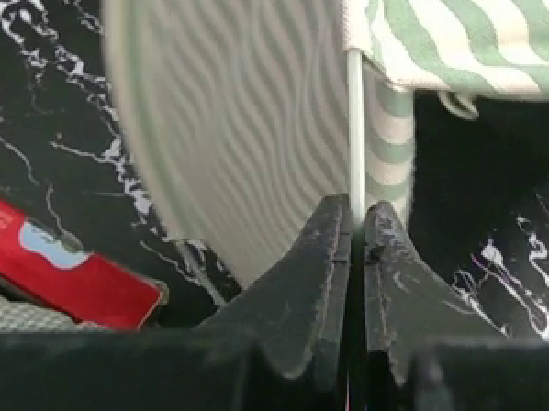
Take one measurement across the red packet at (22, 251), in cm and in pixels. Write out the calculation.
True size ≈ 4.1 cm
Edges: (4, 284), (37, 225)
Size in the image = √((37 - 4)² + (284 - 225)²) = 68 px
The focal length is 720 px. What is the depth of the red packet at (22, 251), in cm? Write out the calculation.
Distance from the camera = focal length × true size / size in the image = 720 × 4.1 / 68 = 43.4 cm
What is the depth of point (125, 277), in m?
0.466
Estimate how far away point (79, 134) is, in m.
0.564
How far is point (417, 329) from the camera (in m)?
0.080
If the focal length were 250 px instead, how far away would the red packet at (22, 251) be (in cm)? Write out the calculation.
Distance from the camera = focal length × true size / size in the image = 250 × 4.1 / 68 = 15.1 cm
